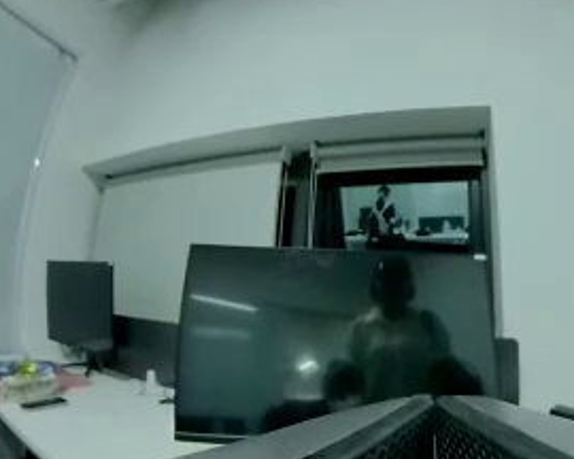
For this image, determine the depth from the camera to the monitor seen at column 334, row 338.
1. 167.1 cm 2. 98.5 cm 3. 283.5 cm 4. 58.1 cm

4

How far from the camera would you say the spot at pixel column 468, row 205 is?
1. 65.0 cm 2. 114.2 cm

2

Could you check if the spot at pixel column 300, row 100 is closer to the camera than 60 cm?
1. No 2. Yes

1

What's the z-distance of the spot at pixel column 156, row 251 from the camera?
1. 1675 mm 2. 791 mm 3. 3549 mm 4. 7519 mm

1

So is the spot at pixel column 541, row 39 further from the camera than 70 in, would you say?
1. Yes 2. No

2

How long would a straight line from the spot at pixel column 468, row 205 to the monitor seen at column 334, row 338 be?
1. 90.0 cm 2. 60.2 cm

1

